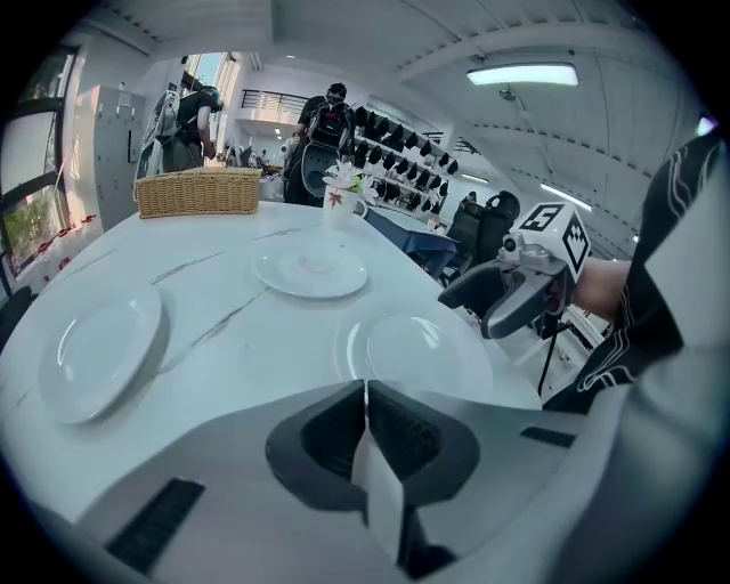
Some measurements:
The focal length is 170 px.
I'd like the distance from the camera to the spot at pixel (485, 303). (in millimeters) Roughly 212 millimeters.
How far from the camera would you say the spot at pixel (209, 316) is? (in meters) Roughly 0.125 meters.
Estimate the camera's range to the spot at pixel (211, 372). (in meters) Roughly 0.092 meters.
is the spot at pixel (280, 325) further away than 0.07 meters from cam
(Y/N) Y.
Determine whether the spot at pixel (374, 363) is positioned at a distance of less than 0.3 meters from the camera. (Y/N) Y.
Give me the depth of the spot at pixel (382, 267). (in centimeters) Roughly 29.9 centimeters.
